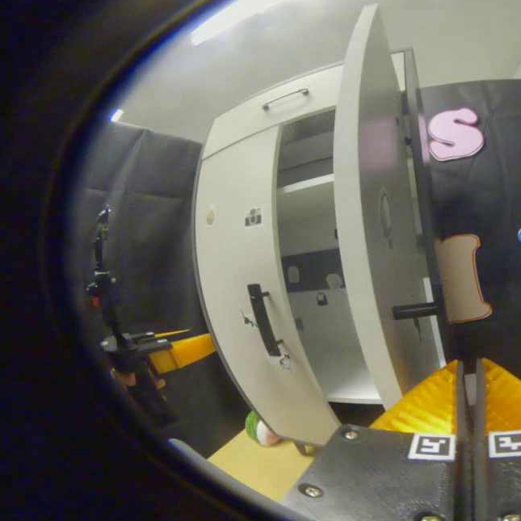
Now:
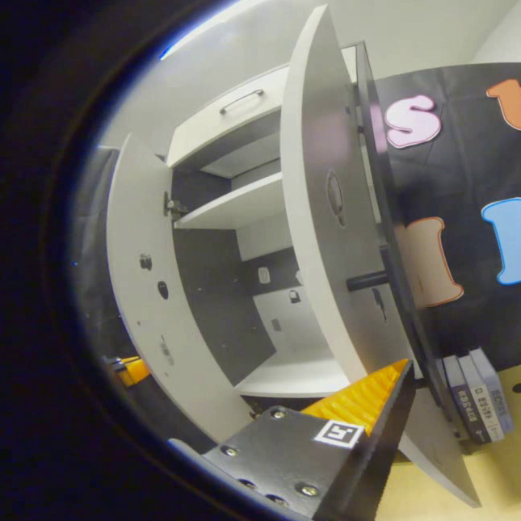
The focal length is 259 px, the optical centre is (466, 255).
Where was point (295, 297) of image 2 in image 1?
[322, 300]
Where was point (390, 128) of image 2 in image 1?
[433, 139]
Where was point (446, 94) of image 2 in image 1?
[490, 109]
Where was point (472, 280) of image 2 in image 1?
[502, 301]
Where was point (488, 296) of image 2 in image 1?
[516, 318]
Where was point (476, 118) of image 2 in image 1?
[519, 136]
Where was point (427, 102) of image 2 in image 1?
[471, 115]
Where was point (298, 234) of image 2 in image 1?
[347, 266]
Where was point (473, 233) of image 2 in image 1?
[508, 253]
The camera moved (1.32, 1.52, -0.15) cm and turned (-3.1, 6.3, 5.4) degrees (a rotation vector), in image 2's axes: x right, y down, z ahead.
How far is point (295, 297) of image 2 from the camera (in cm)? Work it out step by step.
In image 1: (322, 300)
Lens distortion: too large to triangulate
Depth by eye ≈ 48.6 cm
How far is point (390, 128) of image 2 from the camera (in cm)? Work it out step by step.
In image 1: (433, 139)
Lens distortion: too large to triangulate
Depth by eye ≈ 59.3 cm
